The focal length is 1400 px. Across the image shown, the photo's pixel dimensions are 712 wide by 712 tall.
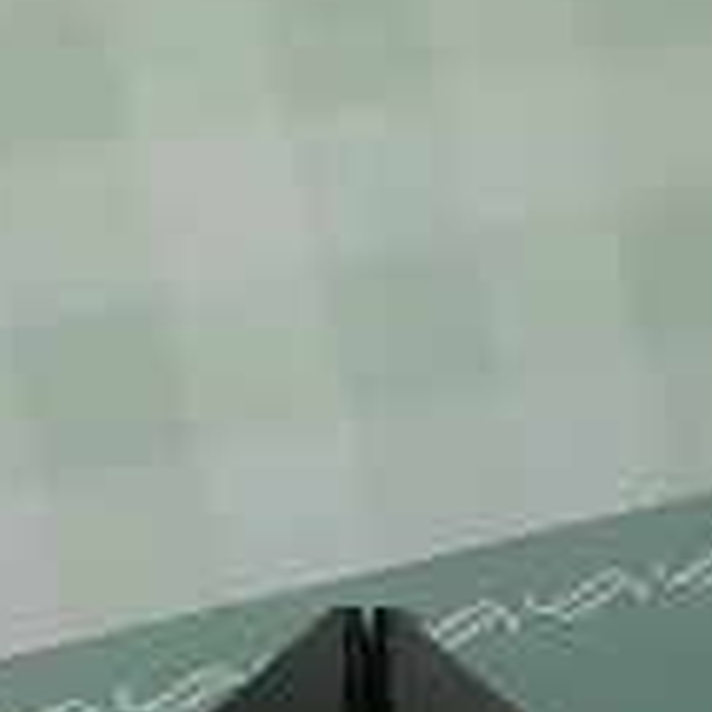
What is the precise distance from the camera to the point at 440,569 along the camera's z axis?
1.167ft

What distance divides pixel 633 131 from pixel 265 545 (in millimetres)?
145

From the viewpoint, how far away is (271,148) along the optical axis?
35.9 centimetres

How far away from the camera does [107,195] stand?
0.35 m

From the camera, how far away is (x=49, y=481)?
34.5 cm

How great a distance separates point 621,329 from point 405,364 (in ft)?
0.19

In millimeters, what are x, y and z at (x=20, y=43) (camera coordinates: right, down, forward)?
(-83, -77, 353)

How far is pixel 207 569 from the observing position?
348mm

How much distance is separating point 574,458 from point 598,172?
75 mm

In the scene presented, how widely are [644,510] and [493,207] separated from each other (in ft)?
0.29

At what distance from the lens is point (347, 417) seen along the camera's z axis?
14.00 inches

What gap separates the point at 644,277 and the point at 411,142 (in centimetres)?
7.1

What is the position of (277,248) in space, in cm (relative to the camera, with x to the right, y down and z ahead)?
(-2.0, -2.7, 35.7)

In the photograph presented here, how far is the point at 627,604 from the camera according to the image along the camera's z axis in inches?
14.22

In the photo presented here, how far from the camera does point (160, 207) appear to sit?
354 millimetres

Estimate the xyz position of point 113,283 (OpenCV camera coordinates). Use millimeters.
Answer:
(-60, -18, 351)

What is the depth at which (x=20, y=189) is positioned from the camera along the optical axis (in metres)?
0.35
